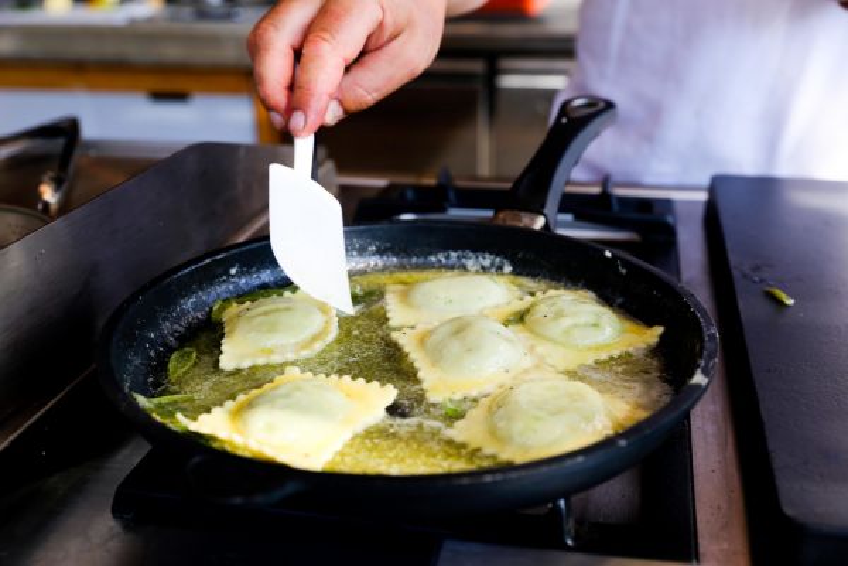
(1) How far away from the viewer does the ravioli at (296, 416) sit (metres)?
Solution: 0.613 metres
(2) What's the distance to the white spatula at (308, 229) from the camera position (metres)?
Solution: 0.689 metres
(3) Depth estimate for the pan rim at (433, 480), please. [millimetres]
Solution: 520 millimetres
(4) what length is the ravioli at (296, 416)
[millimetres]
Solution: 96 millimetres
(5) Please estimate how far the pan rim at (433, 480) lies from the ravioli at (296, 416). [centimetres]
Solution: 11.4 centimetres
